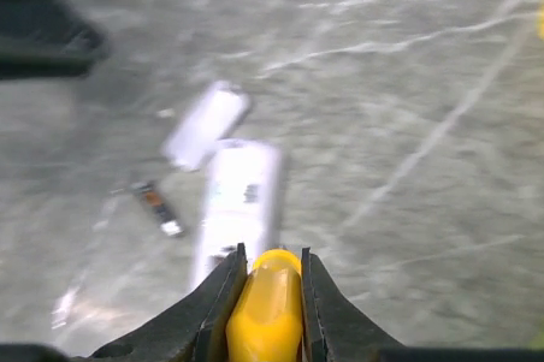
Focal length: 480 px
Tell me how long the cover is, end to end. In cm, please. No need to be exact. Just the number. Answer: 6
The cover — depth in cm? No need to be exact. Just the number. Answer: 31
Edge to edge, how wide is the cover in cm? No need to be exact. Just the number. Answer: 3
